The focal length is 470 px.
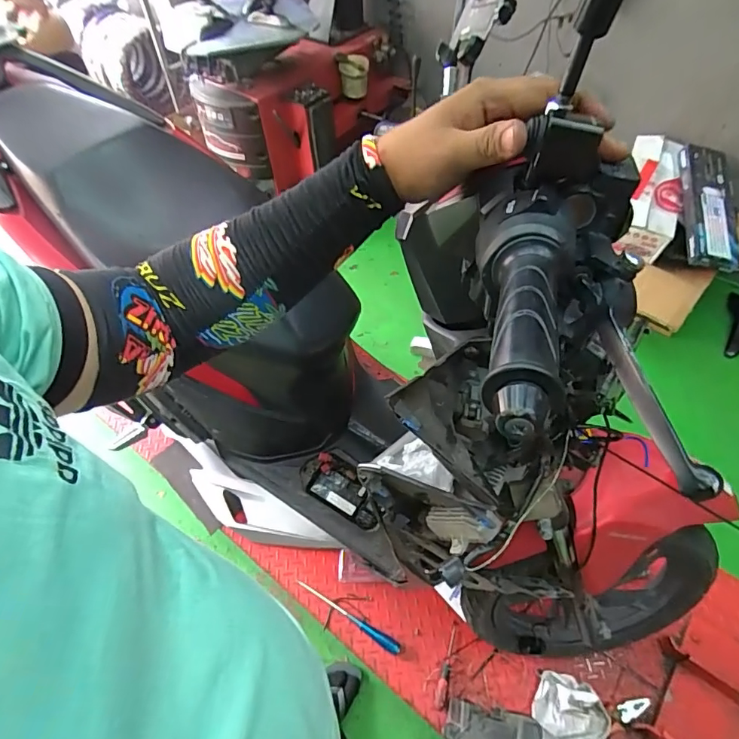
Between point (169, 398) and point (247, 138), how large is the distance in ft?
4.871

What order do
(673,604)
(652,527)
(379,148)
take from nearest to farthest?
(379,148), (652,527), (673,604)

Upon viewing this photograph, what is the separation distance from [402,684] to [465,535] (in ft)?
2.218

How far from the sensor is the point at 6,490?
18.8cm

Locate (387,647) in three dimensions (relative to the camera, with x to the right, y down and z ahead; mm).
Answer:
(41, 634, 1067)

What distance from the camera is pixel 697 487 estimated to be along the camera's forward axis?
0.225 m

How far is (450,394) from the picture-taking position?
47.0cm

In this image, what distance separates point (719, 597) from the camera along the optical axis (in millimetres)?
1118

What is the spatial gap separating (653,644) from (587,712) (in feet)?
0.830

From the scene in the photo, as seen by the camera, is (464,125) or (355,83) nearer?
(464,125)

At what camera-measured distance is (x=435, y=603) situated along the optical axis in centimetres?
114.4

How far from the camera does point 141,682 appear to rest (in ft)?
0.655

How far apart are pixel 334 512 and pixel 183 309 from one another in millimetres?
725

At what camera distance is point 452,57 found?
1.691 feet

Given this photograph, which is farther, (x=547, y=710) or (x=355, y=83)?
(x=355, y=83)

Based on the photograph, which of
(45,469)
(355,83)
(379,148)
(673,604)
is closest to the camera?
(45,469)

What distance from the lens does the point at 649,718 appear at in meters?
0.981

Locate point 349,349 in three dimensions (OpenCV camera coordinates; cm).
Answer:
(-4.8, -5.0, 116.9)

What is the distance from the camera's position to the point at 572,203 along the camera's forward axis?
30.7cm

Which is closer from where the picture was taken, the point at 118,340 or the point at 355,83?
the point at 118,340

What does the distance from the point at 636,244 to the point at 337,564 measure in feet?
4.842

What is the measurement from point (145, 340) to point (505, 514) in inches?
16.82

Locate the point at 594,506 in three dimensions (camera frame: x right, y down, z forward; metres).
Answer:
(0.311, 0.189, 0.644)
